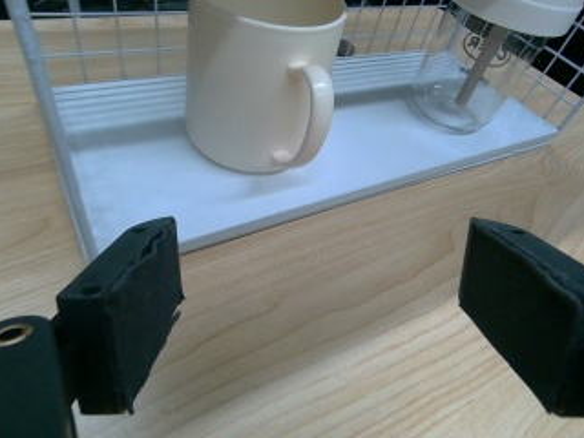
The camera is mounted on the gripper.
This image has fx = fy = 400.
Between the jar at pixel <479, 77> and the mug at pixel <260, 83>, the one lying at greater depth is the jar.
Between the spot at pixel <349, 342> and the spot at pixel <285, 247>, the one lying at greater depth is the spot at pixel <285, 247>.
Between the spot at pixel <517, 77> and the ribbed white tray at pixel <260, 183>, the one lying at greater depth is the spot at pixel <517, 77>.
